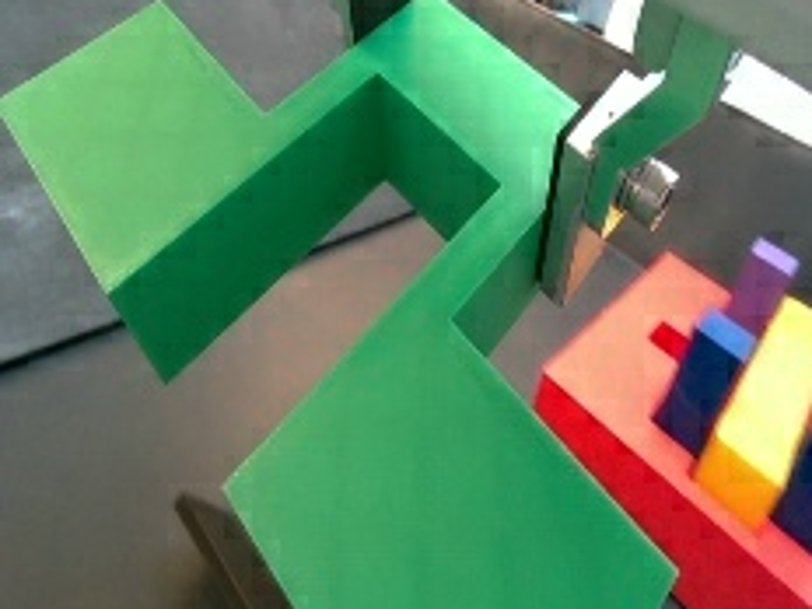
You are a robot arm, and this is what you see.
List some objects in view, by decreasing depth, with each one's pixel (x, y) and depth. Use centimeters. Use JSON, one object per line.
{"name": "purple block", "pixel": [768, 271], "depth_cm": 40.5}
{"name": "blue block", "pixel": [719, 351], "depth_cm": 30.9}

